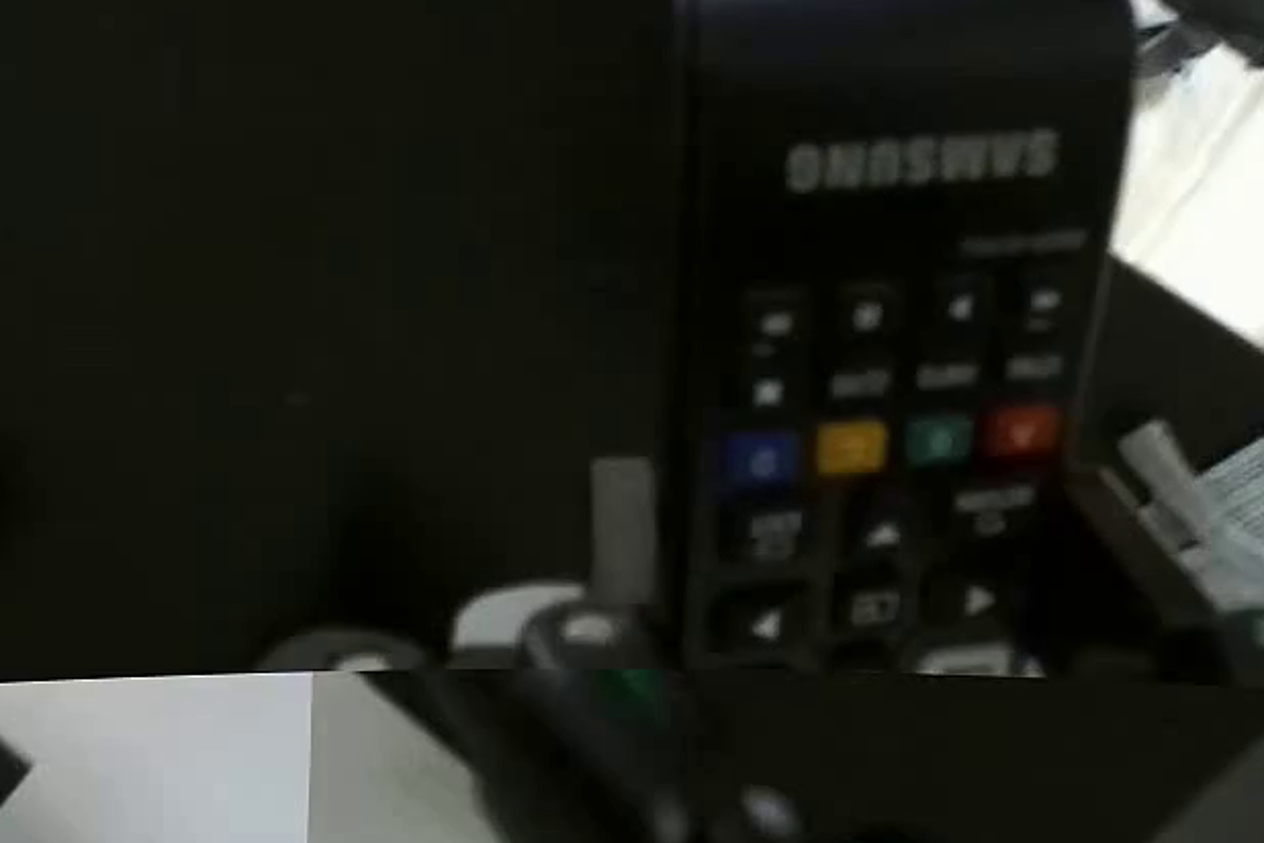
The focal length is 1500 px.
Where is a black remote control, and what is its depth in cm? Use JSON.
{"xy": [907, 35], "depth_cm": 13.1}
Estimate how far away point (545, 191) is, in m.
0.407
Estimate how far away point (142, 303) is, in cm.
42.0
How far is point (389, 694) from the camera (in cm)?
11.5
